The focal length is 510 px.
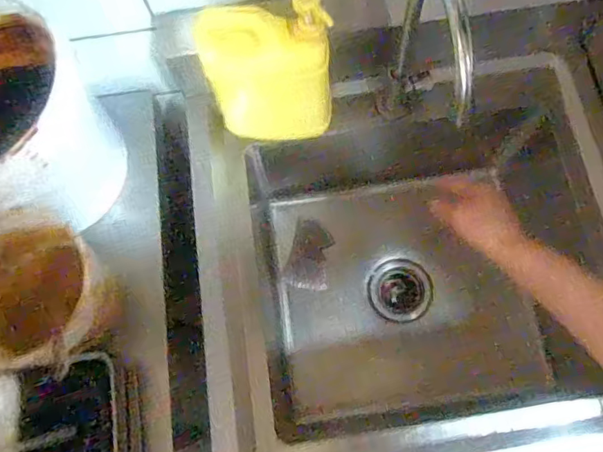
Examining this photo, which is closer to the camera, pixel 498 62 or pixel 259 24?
pixel 259 24

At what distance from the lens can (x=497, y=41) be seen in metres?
0.774

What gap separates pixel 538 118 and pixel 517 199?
0.438ft

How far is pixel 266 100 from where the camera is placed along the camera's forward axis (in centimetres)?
65.0

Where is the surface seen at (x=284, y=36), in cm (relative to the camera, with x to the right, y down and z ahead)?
(-1.9, -21.4, 56.4)

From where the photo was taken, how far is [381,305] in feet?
3.008

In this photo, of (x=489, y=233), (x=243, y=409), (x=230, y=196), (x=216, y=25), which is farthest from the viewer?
(x=489, y=233)

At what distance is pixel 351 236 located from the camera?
0.921 meters

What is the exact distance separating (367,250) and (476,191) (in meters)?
0.218

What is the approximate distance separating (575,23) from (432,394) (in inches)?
24.96

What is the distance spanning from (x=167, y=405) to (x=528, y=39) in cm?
72.9

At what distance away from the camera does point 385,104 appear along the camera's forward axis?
2.395 feet

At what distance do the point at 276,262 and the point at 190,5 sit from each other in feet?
1.461

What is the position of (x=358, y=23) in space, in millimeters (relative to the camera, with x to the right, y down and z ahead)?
(78, -273, 672)

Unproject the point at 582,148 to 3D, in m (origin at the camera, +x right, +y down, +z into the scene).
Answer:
(0.405, -0.112, 0.709)

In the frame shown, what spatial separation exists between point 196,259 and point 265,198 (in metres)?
0.255

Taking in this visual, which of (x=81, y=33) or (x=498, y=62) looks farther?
(x=498, y=62)

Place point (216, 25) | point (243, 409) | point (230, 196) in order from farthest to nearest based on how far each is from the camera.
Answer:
point (230, 196)
point (243, 409)
point (216, 25)

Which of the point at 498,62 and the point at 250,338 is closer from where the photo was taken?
the point at 250,338

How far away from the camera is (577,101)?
0.727 metres

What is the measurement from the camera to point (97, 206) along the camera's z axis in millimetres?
707

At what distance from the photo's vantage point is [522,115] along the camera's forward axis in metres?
0.778

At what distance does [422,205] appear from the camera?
0.881 meters
